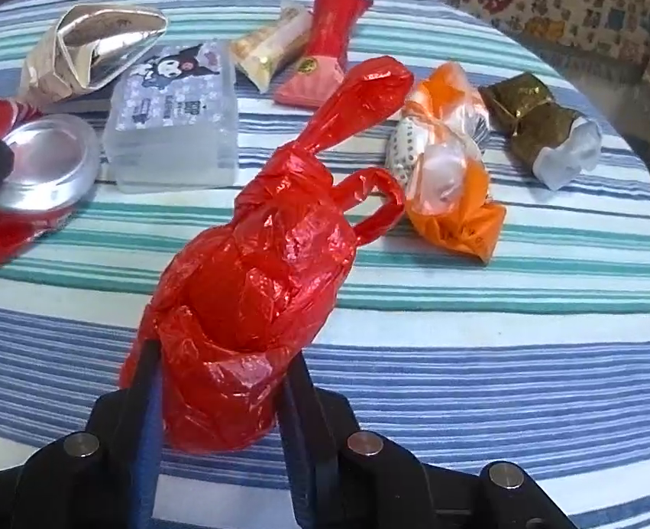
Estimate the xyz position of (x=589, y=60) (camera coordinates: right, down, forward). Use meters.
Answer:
(0.567, -0.390, 0.794)

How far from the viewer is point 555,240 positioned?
0.684 ft

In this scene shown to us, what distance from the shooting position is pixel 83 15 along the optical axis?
0.181m

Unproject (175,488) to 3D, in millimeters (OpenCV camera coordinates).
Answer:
(-43, 70, 130)

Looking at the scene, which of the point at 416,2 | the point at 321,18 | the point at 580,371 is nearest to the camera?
the point at 580,371

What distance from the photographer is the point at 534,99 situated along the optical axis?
242mm

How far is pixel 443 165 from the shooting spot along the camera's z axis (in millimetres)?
183

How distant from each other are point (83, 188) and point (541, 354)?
0.206m

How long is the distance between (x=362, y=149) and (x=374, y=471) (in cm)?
18.4

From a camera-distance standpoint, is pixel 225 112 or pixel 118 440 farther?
pixel 225 112

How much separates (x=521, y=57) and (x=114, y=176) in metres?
0.311

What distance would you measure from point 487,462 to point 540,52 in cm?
90.4

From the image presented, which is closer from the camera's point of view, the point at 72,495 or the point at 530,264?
the point at 72,495

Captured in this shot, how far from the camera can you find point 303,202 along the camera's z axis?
0.372 feet

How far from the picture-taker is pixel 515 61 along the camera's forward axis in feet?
1.049

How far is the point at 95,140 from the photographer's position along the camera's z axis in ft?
0.642

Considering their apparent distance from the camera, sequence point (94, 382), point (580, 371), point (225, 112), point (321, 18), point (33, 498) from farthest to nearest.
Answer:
point (321, 18) → point (225, 112) → point (580, 371) → point (94, 382) → point (33, 498)

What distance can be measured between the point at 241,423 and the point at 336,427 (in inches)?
1.24

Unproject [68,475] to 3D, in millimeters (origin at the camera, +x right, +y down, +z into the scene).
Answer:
(-39, 35, 62)

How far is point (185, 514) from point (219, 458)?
2.2 centimetres

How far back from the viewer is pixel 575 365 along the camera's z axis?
17.0cm

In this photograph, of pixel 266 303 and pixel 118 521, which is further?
pixel 266 303

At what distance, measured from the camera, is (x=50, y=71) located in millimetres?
184
